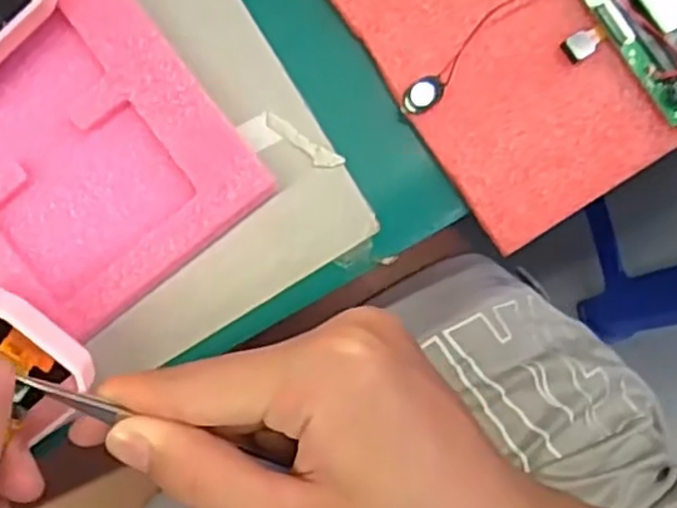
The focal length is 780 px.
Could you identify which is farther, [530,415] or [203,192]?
[530,415]

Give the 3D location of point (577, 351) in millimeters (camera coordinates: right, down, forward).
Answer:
(143, 59, 470)

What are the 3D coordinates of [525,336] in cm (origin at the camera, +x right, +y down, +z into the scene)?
(10.5, 4.6, 43.9)

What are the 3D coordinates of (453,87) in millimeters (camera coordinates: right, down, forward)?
(40, -58, 273)

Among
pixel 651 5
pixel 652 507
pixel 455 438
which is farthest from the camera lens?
pixel 652 507

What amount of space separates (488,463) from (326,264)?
0.310 feet

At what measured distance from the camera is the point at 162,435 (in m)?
0.23

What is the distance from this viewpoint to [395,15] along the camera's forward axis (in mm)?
276

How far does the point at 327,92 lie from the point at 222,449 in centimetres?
13.7

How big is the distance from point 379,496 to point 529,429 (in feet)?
0.70

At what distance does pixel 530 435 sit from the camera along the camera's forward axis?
1.315 ft

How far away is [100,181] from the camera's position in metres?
0.28

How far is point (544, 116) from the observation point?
0.27 m

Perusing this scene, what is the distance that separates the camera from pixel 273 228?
0.28 metres

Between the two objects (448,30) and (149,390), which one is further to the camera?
(448,30)

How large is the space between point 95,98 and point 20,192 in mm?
45

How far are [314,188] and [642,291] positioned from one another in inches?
23.61

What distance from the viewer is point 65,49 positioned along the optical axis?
28.0cm

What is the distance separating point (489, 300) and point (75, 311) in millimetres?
239

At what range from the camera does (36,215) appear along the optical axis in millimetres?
285

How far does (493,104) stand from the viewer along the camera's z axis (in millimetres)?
273

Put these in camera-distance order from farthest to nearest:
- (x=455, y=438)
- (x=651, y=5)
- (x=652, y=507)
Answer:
(x=652, y=507)
(x=651, y=5)
(x=455, y=438)

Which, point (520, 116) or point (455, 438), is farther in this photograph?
point (520, 116)
